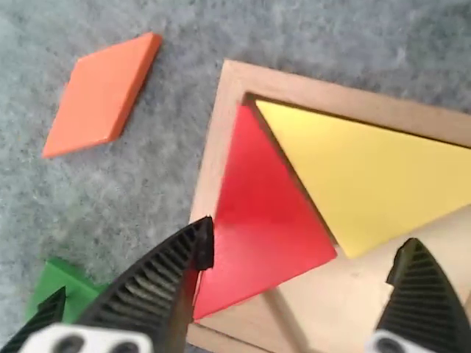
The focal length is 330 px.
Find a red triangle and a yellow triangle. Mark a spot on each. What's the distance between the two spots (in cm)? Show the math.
Red triangle: pixel (272, 238), depth ≈ 13.7 cm
Yellow triangle: pixel (378, 183), depth ≈ 12.3 cm
Offset in the image plane ≈ 4.4 cm
Depth offset = 13.7 - 12.3 = 1.4 cm
Total distance = √(offset in the image plane² + depth offset²) = √(4.4² + 1.4²) = 4.6 cm
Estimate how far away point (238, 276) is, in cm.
14.3
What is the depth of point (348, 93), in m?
0.124
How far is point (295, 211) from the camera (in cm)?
13.3
